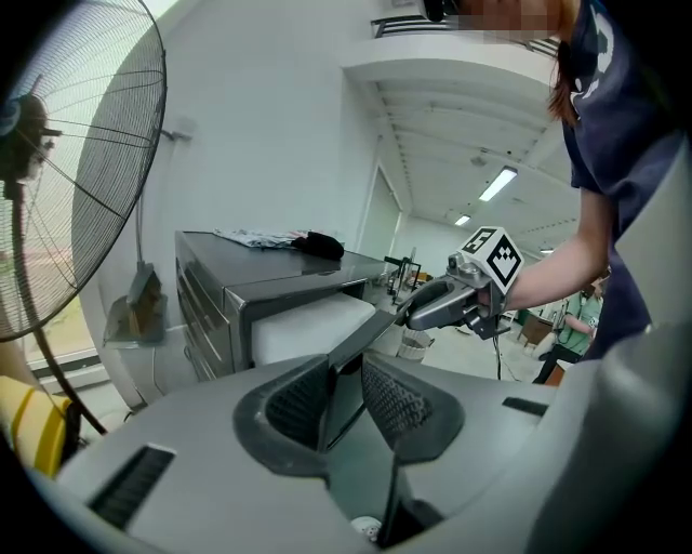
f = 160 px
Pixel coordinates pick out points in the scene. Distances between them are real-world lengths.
distance point (345, 156) to point (302, 184): 0.768 m.
point (487, 295) rearward offset from point (300, 332): 0.039 m.
nearer of point (285, 344) and point (398, 176): Point (285, 344).
